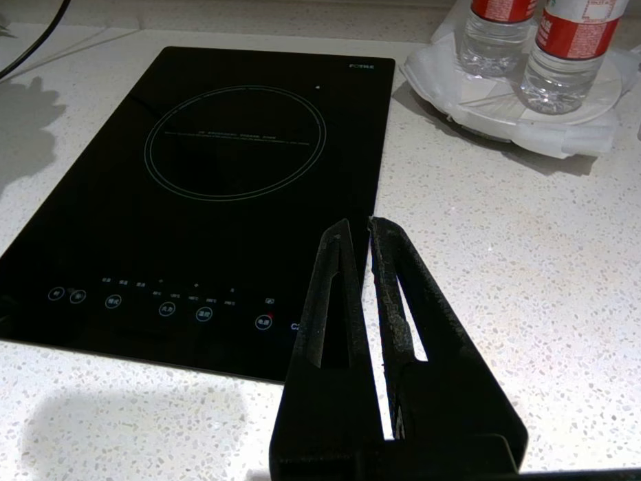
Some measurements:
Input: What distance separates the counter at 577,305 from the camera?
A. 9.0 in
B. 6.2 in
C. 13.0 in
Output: C. 13.0 in
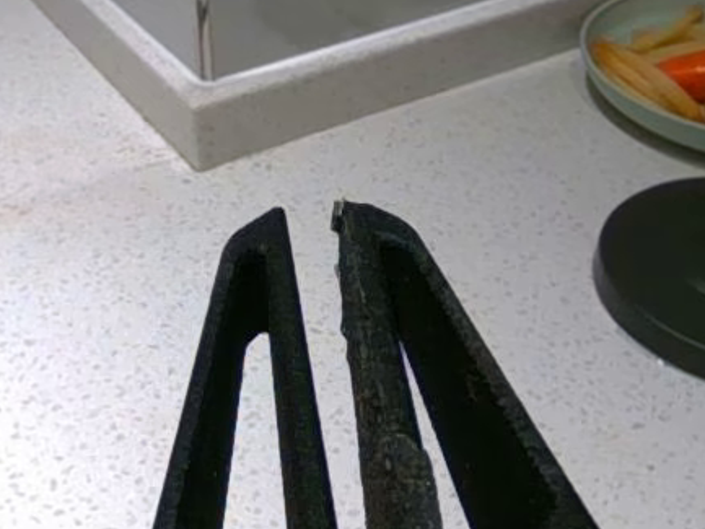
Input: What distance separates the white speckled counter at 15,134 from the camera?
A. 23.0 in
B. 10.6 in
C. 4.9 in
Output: A. 23.0 in
